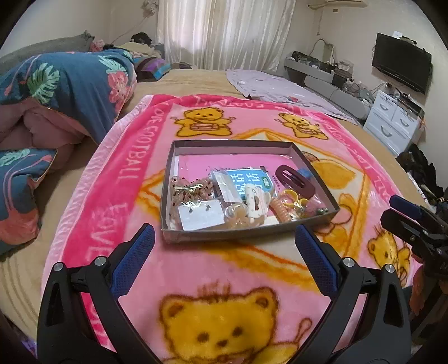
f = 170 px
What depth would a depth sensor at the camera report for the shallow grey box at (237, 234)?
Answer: Around 23.0cm
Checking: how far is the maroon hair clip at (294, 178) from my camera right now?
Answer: Around 33.5cm
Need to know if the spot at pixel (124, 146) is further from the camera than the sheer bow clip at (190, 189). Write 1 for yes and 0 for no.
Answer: 1
